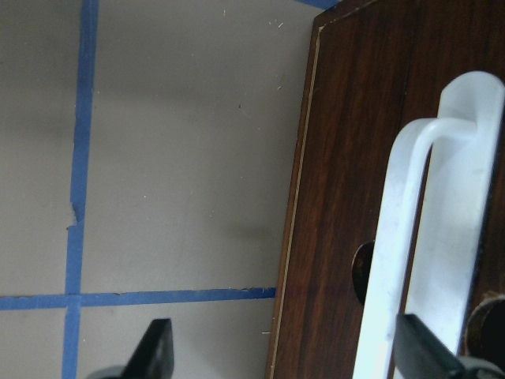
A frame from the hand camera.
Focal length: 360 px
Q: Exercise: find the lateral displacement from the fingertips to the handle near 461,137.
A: 3.0 in right.
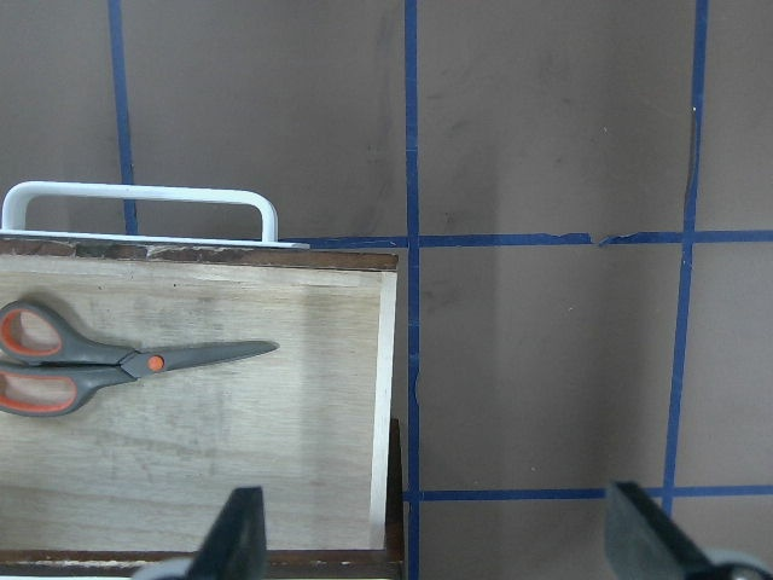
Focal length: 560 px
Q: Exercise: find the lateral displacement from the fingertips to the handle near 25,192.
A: 9.0 in left.
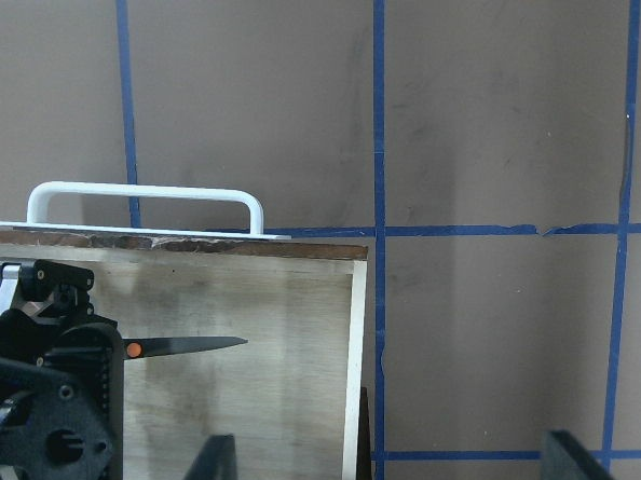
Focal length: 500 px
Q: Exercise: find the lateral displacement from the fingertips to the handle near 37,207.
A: 9.0 in left.
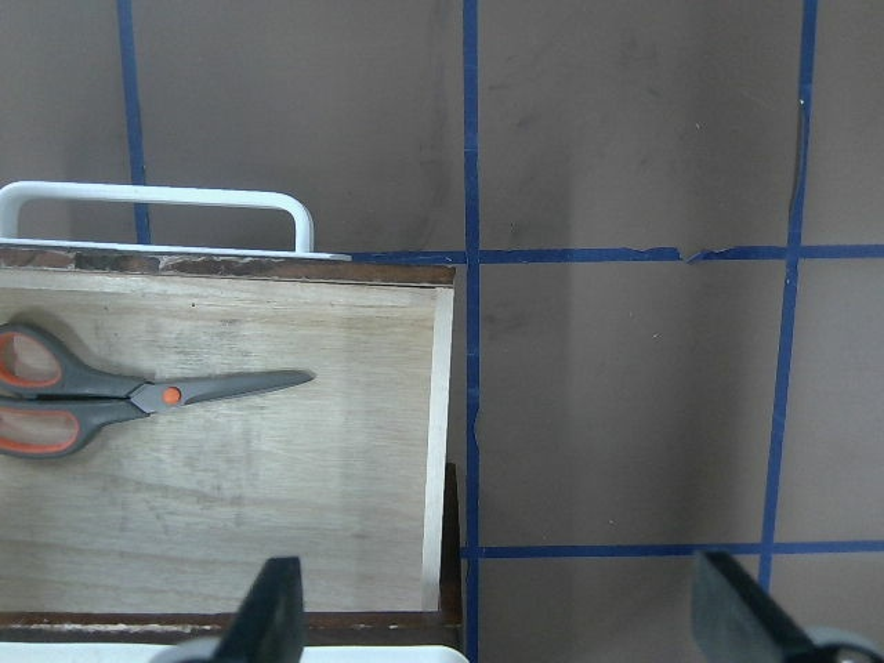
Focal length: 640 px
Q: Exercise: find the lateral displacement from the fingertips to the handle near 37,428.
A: 9.3 in left.
